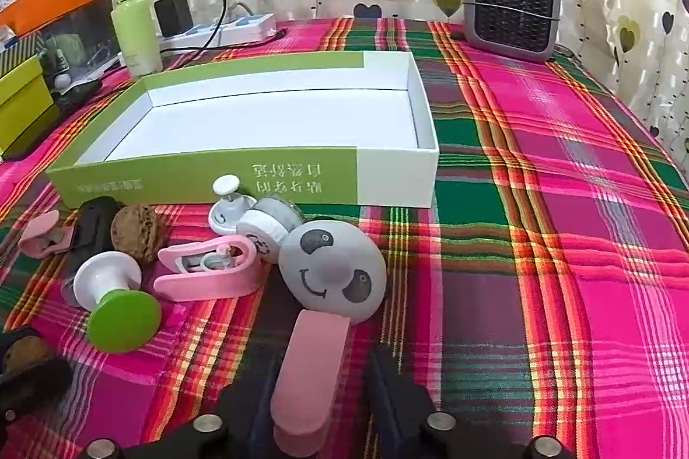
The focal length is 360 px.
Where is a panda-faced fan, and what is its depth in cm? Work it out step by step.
Position in the image: (332, 269)
Opposite edges: (280, 250), (385, 284)
Apparent size = √((385 - 280)² + (284 - 250)²) = 110 px
Actual size ≈ 4.3 cm
Distance = focal length × actual size / apparent size = 360 × 4.3 / 110 = 14.1 cm
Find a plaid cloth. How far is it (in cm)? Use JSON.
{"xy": [585, 281], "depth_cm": 13.6}
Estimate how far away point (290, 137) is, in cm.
22.9
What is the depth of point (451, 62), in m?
0.316
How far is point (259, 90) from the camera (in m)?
0.277
